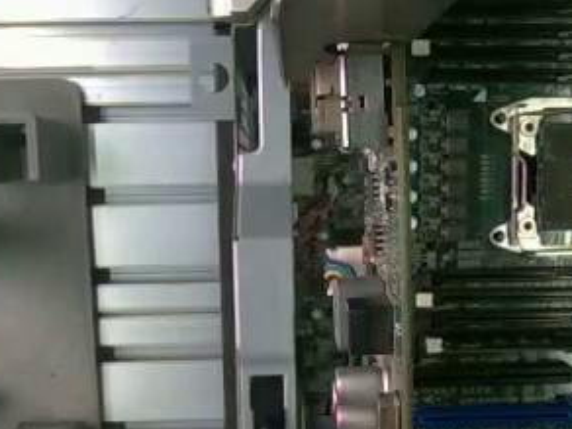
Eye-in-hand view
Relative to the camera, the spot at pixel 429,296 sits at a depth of 0.35 meters.
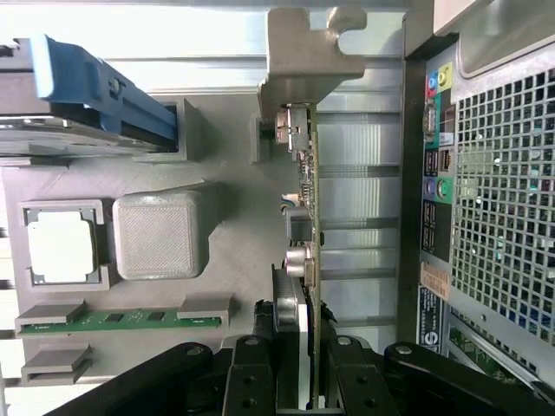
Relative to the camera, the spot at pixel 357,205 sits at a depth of 0.26 meters.
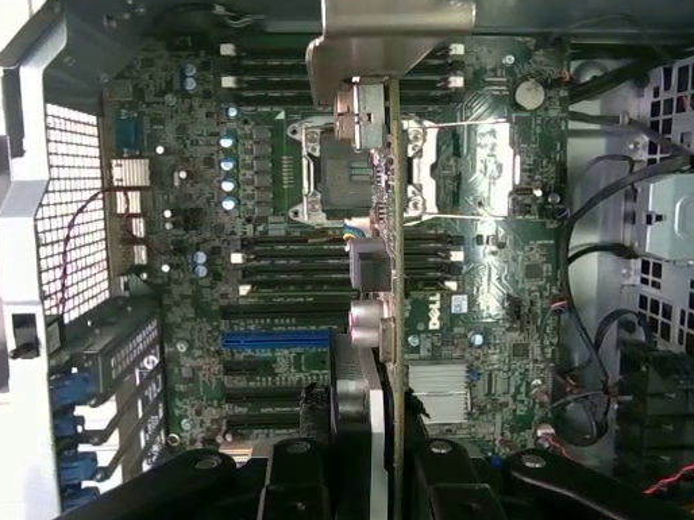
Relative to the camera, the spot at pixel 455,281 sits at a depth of 0.36 meters.
